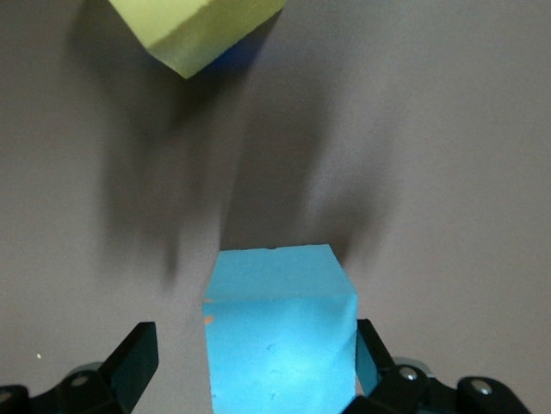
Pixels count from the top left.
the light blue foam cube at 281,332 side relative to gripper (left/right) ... right
